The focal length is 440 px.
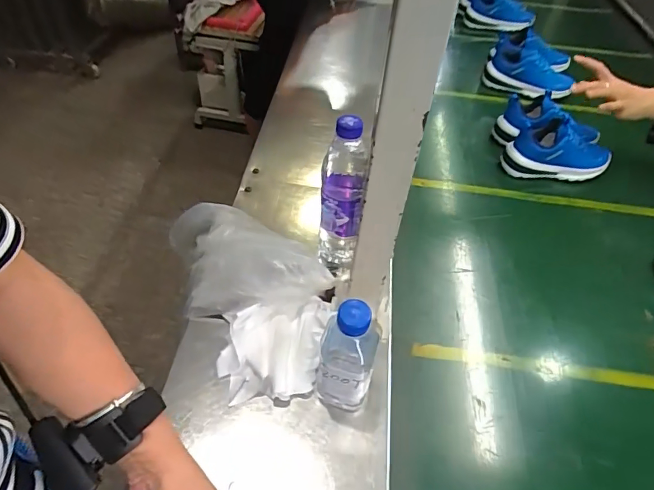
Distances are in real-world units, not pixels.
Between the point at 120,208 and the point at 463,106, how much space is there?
52.32 inches

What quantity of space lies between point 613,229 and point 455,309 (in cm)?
34.3

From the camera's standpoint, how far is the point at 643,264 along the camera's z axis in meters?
0.717

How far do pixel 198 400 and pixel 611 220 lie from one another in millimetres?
718

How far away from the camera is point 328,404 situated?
20.11 inches

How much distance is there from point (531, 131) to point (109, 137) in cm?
185.6

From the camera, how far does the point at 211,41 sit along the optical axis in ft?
5.037

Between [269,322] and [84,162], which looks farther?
[84,162]

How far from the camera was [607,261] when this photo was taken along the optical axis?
724 mm

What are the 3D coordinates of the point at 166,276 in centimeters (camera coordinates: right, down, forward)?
(-52.9, 10.3, 144.5)

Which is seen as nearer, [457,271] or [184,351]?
[184,351]

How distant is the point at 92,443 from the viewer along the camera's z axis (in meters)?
0.341

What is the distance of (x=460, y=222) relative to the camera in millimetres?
776

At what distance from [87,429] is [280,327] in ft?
0.851

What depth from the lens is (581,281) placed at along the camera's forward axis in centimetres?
70.2

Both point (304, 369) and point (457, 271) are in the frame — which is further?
point (457, 271)

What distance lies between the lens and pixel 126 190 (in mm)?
1766

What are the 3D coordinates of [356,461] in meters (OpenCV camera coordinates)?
(0.031, 0.231, 0.479)

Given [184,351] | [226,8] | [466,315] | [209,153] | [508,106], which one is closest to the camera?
[184,351]

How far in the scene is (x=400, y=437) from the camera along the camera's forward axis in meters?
0.519

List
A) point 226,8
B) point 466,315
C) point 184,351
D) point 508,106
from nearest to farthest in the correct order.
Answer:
point 184,351
point 466,315
point 508,106
point 226,8

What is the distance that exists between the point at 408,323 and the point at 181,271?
96.6 cm

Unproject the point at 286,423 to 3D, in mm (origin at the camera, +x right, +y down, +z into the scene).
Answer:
(-47, 202, 505)
